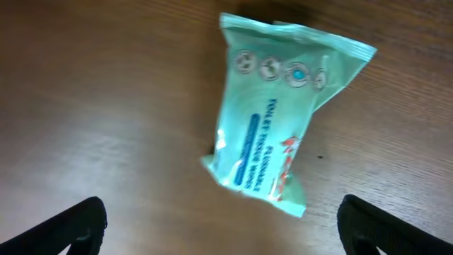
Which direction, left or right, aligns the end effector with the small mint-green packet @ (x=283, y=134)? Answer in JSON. {"result": "right"}
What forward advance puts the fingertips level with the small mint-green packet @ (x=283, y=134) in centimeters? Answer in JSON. {"result_cm": 4.7}
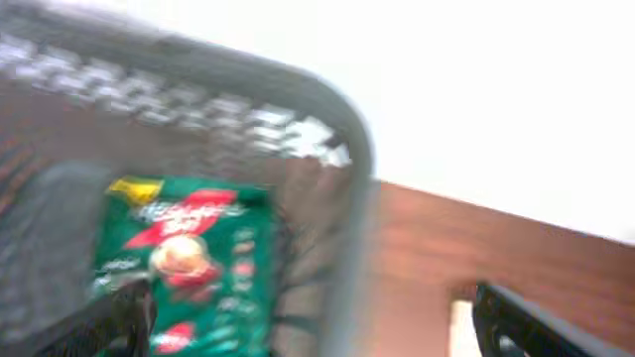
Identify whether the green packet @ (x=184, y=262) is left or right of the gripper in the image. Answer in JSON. {"result": "left"}
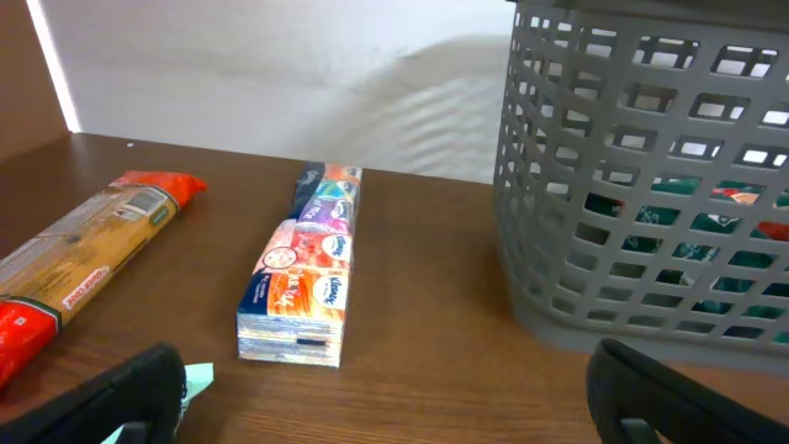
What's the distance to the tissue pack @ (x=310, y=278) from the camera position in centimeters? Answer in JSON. {"result_cm": 30.0}
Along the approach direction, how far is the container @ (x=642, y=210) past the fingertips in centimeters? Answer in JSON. {"result_cm": 16.1}
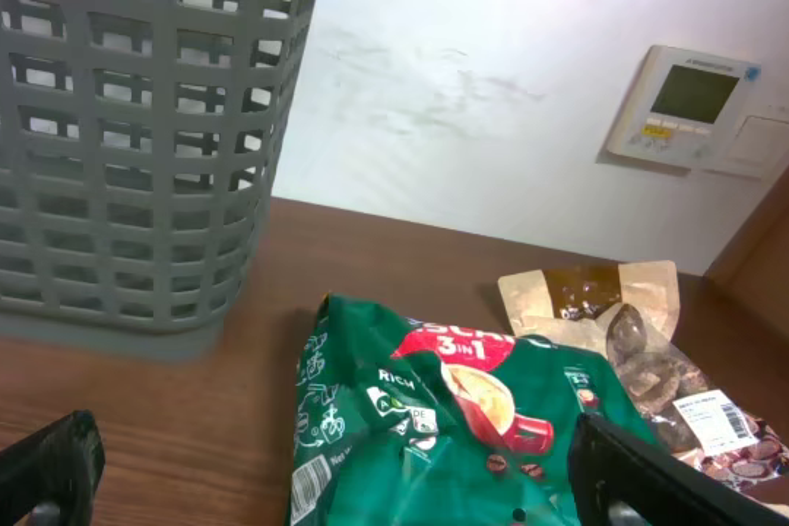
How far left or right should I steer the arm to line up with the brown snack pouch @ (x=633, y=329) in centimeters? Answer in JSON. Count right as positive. {"right_cm": 25.7}
